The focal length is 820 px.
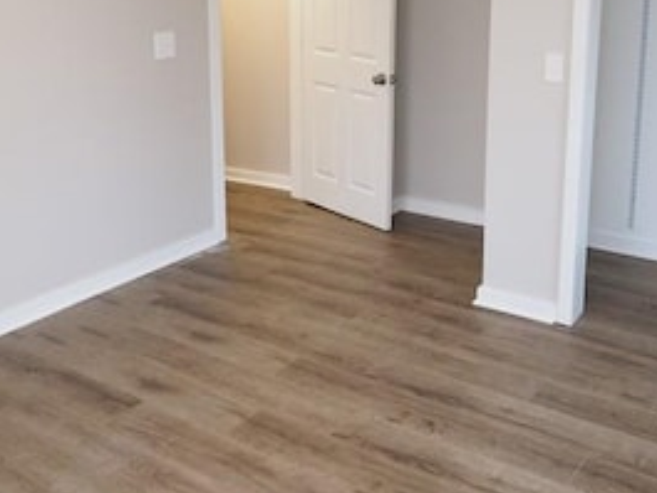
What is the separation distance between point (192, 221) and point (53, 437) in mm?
1803

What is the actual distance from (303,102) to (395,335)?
2151 millimetres

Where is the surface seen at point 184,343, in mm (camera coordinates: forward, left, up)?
(3705, 606, -396)

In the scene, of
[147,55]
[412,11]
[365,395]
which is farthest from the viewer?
[412,11]

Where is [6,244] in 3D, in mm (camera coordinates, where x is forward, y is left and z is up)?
(3738, 1387, 31)

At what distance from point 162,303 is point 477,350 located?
1523 mm

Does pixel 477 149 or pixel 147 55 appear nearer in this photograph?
pixel 147 55

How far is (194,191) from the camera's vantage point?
4632mm

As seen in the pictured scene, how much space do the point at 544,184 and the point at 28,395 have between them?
2.26 m

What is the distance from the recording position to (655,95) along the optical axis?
4257 millimetres

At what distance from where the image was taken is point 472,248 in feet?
15.6

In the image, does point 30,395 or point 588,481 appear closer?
point 588,481

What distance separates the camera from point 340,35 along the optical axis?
16.2 ft

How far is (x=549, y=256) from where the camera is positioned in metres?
3.74

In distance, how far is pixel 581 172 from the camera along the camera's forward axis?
350cm

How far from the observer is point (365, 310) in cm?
399

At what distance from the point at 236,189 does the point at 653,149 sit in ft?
9.45

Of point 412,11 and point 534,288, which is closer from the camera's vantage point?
point 534,288

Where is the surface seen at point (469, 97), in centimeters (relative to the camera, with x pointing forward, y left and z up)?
(488, -86, 91)

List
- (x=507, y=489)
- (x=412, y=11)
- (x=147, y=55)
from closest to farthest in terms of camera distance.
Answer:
(x=507, y=489)
(x=147, y=55)
(x=412, y=11)

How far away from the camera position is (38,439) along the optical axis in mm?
3047

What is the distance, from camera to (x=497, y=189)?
12.3 feet

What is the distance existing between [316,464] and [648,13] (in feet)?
9.53
